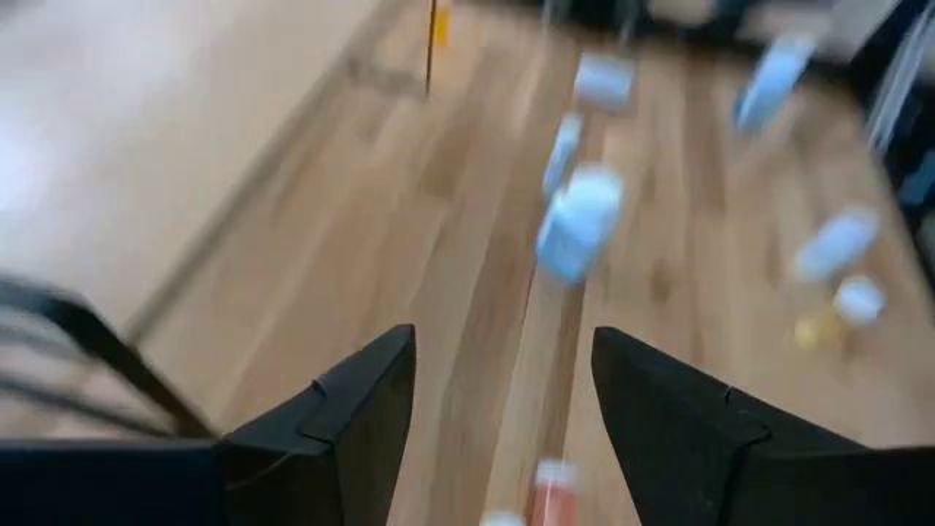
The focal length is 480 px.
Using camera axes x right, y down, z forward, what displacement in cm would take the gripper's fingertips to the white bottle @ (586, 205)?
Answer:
[7.3, -6.4, 23.2]
